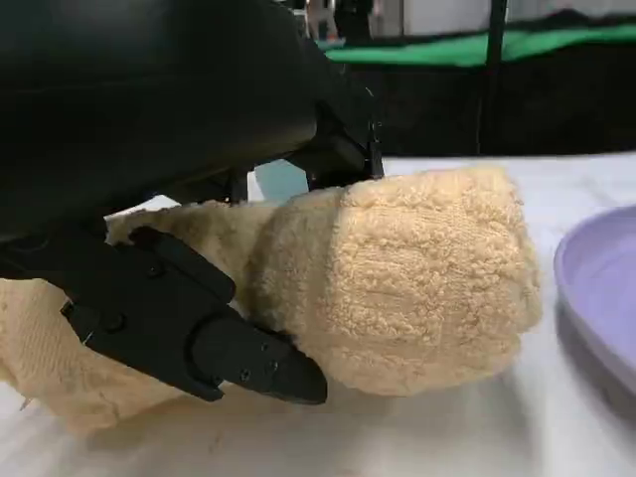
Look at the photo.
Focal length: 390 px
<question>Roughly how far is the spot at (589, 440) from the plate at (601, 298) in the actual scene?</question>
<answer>0.079 metres</answer>
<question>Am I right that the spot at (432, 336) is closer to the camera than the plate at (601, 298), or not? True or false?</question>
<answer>true</answer>
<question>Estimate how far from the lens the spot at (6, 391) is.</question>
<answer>Its depth is about 0.171 metres.</answer>
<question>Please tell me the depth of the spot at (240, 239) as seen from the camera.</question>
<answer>The spot at (240, 239) sits about 0.121 metres away.</answer>
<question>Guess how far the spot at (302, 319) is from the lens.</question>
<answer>It's roughly 0.109 metres from the lens.</answer>
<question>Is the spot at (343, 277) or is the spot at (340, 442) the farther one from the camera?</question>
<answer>The spot at (340, 442) is the more distant one.</answer>
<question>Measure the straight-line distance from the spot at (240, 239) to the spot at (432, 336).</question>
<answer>The distance is about 0.062 metres.</answer>
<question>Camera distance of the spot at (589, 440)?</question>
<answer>Approximately 0.120 metres.</answer>
